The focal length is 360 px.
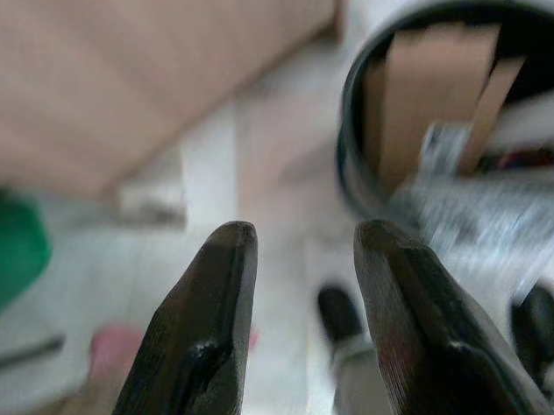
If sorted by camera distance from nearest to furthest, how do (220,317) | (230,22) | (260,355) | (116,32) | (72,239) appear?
(220,317), (116,32), (230,22), (260,355), (72,239)

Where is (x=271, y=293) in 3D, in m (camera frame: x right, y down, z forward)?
(-0.010, 0.164, 0.677)

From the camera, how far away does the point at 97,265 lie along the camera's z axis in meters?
0.846

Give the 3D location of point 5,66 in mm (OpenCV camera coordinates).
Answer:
(-265, -138, 351)

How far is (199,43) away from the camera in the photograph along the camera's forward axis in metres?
0.481

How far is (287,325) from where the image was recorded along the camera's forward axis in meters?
0.658

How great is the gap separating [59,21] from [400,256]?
411 mm

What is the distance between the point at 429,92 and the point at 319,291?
0.395 metres

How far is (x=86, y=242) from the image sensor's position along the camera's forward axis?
86.1 centimetres

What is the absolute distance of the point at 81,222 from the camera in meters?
0.820

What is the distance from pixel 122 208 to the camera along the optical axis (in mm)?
767

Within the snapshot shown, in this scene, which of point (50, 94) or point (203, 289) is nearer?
point (203, 289)

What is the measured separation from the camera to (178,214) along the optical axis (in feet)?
2.333

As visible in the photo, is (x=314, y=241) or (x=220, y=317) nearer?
(x=220, y=317)

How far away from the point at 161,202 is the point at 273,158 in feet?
0.813

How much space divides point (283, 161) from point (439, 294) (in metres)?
0.627

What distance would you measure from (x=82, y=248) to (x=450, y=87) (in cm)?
84.4

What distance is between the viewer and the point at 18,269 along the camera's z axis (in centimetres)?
81.8

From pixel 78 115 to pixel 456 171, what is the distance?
0.510 meters

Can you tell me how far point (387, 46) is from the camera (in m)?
0.400

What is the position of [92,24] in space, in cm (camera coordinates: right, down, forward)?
(-19.1, -19.1, 37.0)

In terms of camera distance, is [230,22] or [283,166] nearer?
[230,22]

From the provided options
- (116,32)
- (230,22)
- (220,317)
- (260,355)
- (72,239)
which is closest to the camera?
(220,317)
